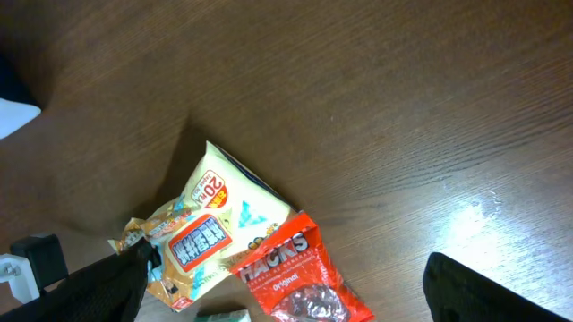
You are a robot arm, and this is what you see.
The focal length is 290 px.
> How far is the snack bag at (287, 271) displaced sideways from the gripper fingers in centimetres? Positive means right.
0.3
> What is the projected distance from the fingertips to the snack bag at (287, 271) along the approach direction in centimetres?
16.3
> Compute the up-down displacement of the snack bag at (287, 271) from the gripper's pointing axis in the gripper frame. Answer in centimetres. Count up as positive.
-16.8
